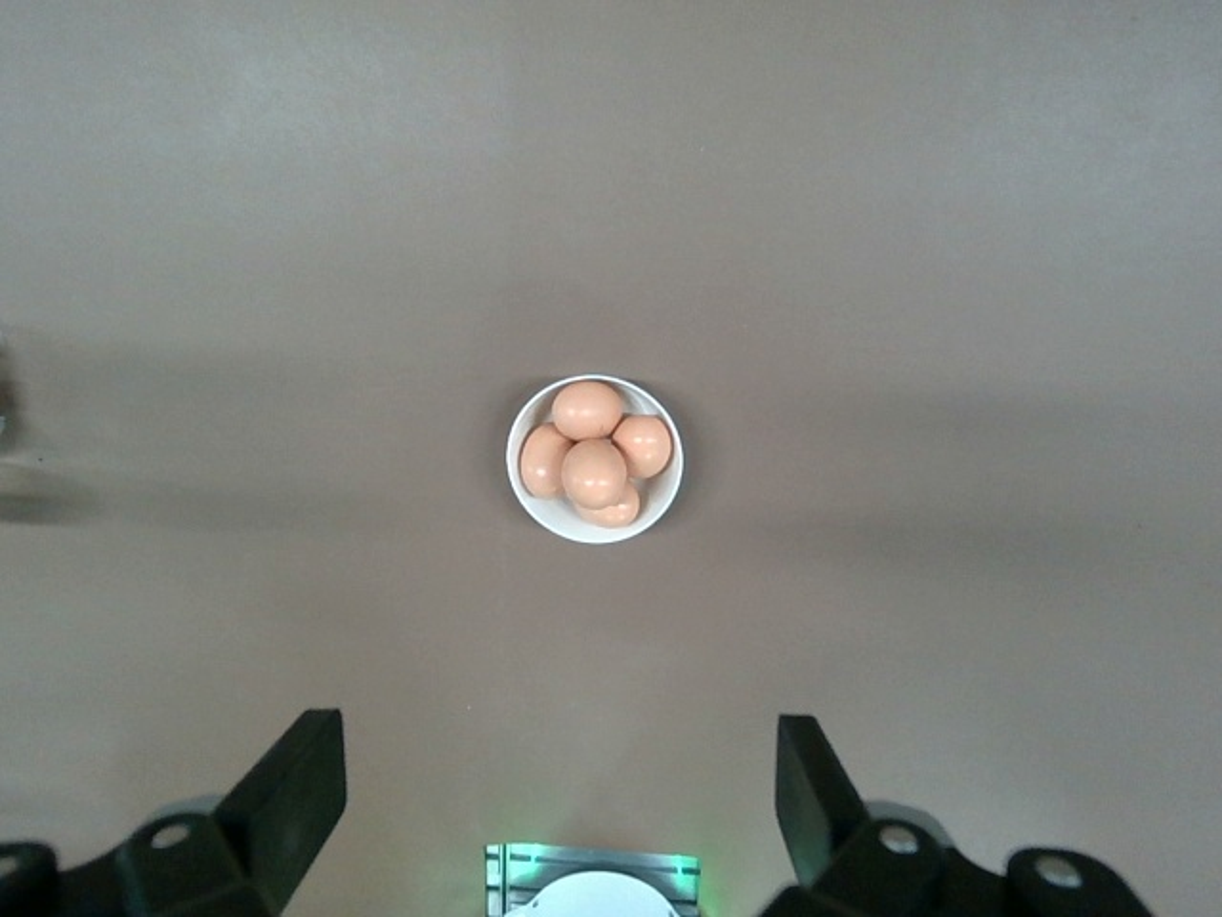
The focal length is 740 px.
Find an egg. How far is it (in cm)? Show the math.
Pixel: (596, 469)
Edge pixels: (594, 440), (594, 509)
Apparent size = 509 − 440 = 69 px
True size ≈ 4.5 cm
Distance from the camera = focal length × true size ÷ apparent size = 740 × 4.5 ÷ 69 = 48.3 cm
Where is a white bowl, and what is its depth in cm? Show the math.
Pixel: (558, 516)
Edge pixels: (533, 396), (656, 519)
Apparent size = √((656 − 533)² + (519 − 396)²) = 174 px
True size ≈ 11.9 cm
Distance from the camera = focal length × true size ÷ apparent size = 740 × 11.9 ÷ 174 = 50.6 cm
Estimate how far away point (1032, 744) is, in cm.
61.2
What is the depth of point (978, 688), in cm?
59.7
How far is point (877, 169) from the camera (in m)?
0.478
